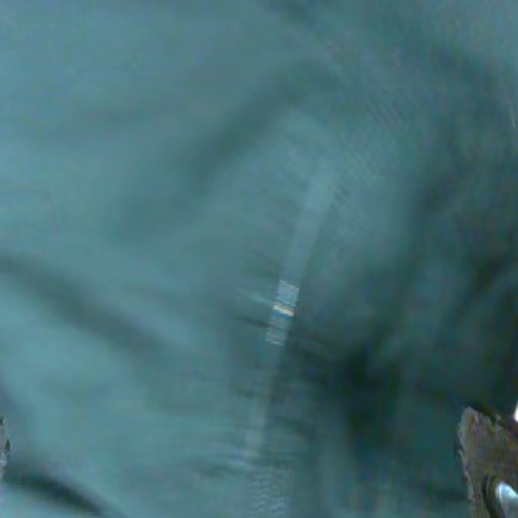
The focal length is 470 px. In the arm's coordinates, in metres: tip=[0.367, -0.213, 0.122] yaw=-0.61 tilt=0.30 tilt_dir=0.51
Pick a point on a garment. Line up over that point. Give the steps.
Garment: pixel (242, 216)
Spot straight below the gripper: (199, 284)
Error right in the picture ≈ 0.019 m
Error up in the picture ≈ 0.032 m
Picture right, in the arm's axes = (cos(yaw), sin(yaw)) = (cos(-0.61), sin(-0.61)) = (0.820, -0.573)
Picture up, in the arm's axes = (-sin(yaw), cos(yaw)) = (0.573, 0.820)
Move = error right * picture right + error up * picture up = 0.019 * (0.820, -0.573) + 0.032 * (0.573, 0.820) = (0.034, 0.015) m
Goal = tip + move = (0.367, -0.213) + (0.034, 0.015) = (0.401, -0.198) m
Distance to move = sqrt(0.034^2 + 0.015^2) = 0.037 m
Lined up to begin with (within 0.02 m)? 0.037 >= 0.02, so no
